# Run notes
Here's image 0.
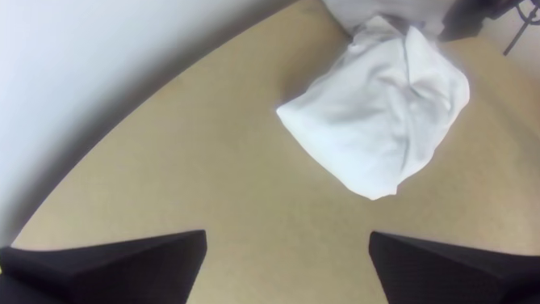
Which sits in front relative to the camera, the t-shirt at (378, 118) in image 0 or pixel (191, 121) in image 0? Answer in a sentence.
Checking the t-shirt at (378, 118) in image 0 against pixel (191, 121) in image 0, the one with less depth is the t-shirt at (378, 118) in image 0.
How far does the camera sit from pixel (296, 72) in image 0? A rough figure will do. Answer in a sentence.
The z-distance from the camera to pixel (296, 72) in image 0 is 42 centimeters.
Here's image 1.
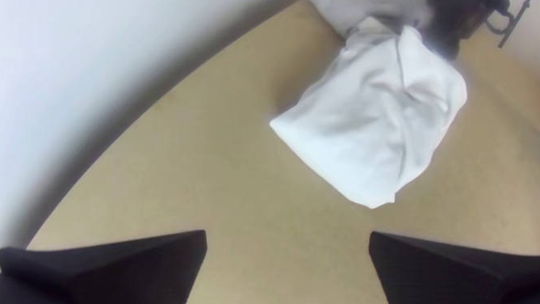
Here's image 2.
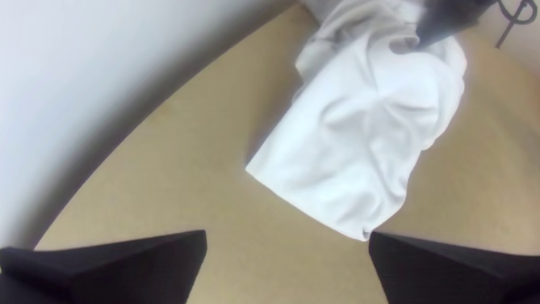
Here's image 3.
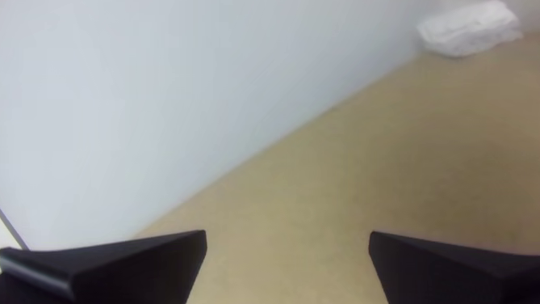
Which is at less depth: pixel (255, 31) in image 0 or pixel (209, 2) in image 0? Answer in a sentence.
Of pixel (209, 2) in image 0 and pixel (255, 31) in image 0, the one nearer the lens is pixel (255, 31) in image 0.
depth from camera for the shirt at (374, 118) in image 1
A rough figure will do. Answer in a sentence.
The shirt at (374, 118) in image 1 appears at a camera distance of 31 centimeters.
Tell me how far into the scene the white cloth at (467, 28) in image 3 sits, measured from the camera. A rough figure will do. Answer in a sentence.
The estimated depth of the white cloth at (467, 28) in image 3 from the camera is 51 centimeters.
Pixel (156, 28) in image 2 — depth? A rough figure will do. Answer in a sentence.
Pixel (156, 28) in image 2 lies at roughly 51 centimeters from the camera.
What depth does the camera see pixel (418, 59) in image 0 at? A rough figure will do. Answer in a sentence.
The camera sees pixel (418, 59) in image 0 at a depth of 34 centimeters.
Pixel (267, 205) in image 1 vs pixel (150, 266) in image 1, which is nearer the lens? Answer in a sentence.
Checking pixel (267, 205) in image 1 against pixel (150, 266) in image 1, the one with less depth is pixel (150, 266) in image 1.
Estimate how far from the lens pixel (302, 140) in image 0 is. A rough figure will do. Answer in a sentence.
The distance between the camera and pixel (302, 140) in image 0 comes out to 33 centimeters.
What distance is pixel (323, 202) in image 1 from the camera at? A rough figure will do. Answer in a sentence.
The scene depth at pixel (323, 202) in image 1 is 32 centimeters.
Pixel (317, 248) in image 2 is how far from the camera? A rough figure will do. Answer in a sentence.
Pixel (317, 248) in image 2 is at a depth of 30 centimeters.
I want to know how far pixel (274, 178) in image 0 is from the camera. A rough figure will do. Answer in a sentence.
Along the camera's viewing axis, pixel (274, 178) in image 0 is 34 centimeters out.
